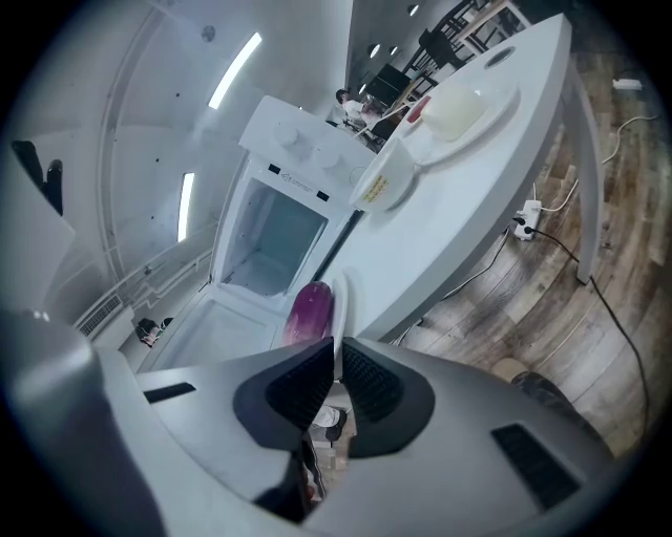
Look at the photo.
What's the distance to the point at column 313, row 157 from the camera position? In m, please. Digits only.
0.22
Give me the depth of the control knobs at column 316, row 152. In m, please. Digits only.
0.21
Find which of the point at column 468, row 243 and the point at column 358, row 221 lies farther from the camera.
point at column 358, row 221
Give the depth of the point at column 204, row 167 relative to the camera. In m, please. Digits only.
2.72
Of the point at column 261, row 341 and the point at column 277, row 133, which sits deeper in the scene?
point at column 261, row 341
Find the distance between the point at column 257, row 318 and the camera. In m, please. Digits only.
0.35
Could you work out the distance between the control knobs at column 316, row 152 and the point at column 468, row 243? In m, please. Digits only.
0.23
